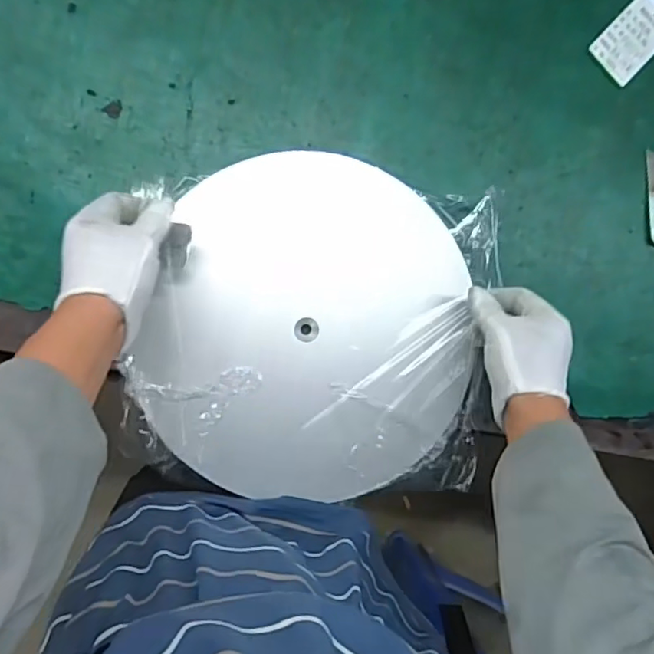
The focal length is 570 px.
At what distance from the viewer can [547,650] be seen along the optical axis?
0.336m

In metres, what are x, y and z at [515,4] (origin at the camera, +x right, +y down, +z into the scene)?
(0.182, -0.312, 0.551)

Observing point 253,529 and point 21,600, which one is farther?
point 253,529

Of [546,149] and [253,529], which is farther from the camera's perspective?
[546,149]

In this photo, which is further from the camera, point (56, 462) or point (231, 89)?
point (231, 89)

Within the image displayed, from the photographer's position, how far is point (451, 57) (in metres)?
0.547

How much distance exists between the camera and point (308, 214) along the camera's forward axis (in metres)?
0.540

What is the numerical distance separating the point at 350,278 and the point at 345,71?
0.648 ft

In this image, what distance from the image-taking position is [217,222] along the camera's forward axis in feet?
1.699

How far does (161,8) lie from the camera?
51.7cm

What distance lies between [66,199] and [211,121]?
152 mm

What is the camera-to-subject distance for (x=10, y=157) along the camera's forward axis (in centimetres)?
50.9

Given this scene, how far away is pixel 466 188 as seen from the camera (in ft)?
1.828

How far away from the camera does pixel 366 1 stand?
0.535m

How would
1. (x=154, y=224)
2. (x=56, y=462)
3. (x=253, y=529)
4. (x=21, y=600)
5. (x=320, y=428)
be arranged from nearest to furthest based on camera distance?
(x=21, y=600), (x=56, y=462), (x=154, y=224), (x=253, y=529), (x=320, y=428)

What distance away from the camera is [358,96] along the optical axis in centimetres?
54.5

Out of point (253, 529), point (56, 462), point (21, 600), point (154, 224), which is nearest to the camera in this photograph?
point (21, 600)

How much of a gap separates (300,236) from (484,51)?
0.254 metres

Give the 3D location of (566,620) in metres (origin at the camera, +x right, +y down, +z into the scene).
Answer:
(0.141, 0.172, 0.338)

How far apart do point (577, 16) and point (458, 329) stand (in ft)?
1.085

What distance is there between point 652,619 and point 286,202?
416 mm

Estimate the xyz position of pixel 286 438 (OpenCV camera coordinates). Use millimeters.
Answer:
(-39, 107, 544)

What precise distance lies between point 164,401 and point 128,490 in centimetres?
15.6
